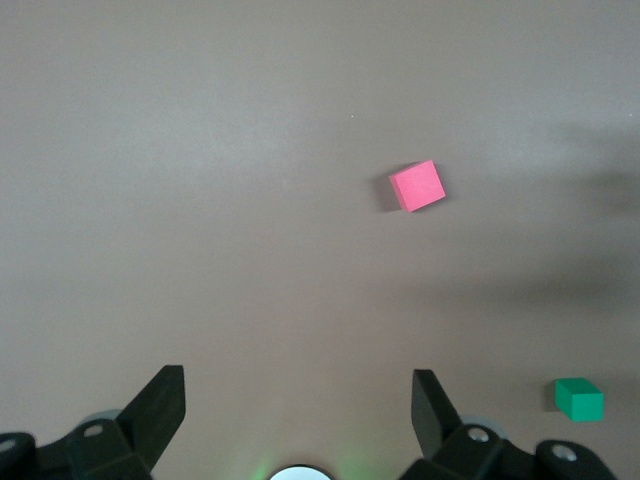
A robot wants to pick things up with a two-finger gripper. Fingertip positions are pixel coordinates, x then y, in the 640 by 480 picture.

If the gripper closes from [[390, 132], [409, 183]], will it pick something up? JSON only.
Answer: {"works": false, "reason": "finger_hits_object"}

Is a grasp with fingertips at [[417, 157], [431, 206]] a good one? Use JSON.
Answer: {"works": true}

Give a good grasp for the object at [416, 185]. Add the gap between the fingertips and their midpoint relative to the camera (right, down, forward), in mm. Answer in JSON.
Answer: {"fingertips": [[402, 161], [427, 210]], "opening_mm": 86, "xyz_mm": [145, -92, 611]}

